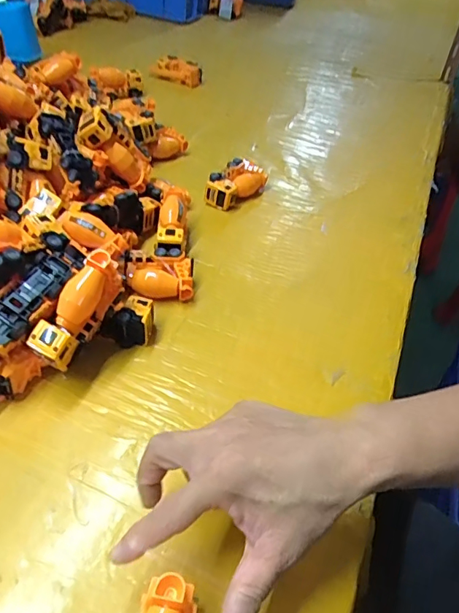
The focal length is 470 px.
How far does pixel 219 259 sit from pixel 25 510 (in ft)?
1.165

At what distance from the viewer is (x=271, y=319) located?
0.528 m

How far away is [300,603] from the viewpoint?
0.320 m

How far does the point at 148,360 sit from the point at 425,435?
0.880ft

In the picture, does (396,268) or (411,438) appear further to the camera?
(396,268)

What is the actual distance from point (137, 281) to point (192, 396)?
153mm

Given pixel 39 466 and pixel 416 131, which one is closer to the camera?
pixel 39 466

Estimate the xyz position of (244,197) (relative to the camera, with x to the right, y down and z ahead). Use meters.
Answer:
(0.023, -0.164, 0.713)

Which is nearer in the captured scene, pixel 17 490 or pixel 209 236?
pixel 17 490

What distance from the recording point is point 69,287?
0.422 meters

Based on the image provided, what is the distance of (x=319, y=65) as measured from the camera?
1.220m

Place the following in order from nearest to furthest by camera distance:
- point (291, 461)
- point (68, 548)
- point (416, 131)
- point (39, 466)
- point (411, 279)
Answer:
point (291, 461)
point (68, 548)
point (39, 466)
point (411, 279)
point (416, 131)

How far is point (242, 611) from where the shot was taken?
270 mm

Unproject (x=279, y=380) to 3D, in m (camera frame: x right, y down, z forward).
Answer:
(0.049, 0.073, 0.464)

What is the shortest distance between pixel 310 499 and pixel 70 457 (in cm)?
21.0

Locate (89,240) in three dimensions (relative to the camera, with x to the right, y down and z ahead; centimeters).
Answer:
(-14.5, -6.8, 49.2)

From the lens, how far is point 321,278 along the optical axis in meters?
0.590

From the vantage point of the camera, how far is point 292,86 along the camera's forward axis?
1.068m

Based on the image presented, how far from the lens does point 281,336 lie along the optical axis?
1.652 ft

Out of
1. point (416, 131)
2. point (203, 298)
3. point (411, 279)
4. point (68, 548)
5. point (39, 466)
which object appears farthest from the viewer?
point (416, 131)

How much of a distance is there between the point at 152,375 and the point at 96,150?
1.014 feet

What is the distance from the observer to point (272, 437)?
0.309m

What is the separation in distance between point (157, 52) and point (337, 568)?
1534mm
